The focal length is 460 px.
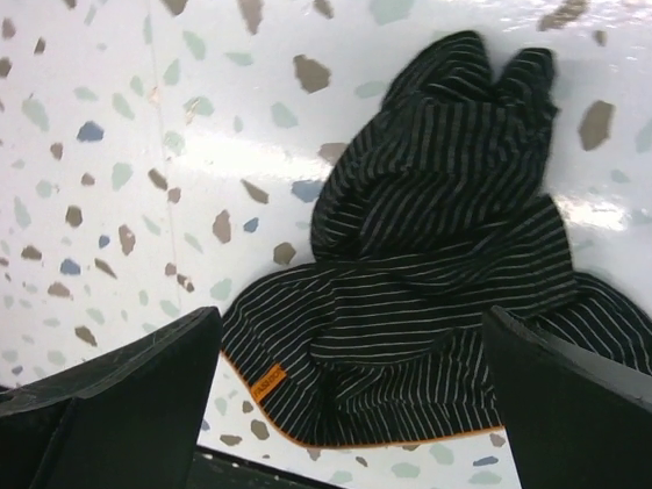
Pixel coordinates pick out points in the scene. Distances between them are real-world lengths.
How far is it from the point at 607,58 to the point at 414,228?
0.102 meters

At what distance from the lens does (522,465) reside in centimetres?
11.1

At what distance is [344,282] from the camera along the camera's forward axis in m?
0.226

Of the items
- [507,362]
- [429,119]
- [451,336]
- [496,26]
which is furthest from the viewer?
[451,336]

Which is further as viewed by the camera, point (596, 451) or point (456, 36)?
point (456, 36)

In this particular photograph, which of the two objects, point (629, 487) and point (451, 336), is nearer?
point (629, 487)

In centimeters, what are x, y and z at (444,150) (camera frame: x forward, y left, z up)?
(16.8, -4.4, 3.5)

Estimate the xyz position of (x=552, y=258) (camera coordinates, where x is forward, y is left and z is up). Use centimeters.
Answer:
(18.8, -9.6, -0.6)

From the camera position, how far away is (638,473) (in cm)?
6.4

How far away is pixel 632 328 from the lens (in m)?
0.201

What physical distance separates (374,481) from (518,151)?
24.8 cm

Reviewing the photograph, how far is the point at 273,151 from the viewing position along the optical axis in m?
0.240

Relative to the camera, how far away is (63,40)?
0.833 feet

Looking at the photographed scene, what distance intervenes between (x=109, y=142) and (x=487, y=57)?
0.685 ft

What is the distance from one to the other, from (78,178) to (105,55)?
0.259 feet

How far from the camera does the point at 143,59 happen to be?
0.798 feet

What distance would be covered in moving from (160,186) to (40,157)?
86 millimetres

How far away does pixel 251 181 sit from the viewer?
9.86 inches

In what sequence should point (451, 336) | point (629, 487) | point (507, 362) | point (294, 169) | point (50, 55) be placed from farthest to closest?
point (50, 55)
point (294, 169)
point (451, 336)
point (507, 362)
point (629, 487)

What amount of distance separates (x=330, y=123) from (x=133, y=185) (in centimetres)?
13.0

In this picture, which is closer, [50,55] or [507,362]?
[507,362]

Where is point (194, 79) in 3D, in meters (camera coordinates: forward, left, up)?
(0.238, 0.066, 0.084)

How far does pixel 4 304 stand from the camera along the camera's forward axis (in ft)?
1.184
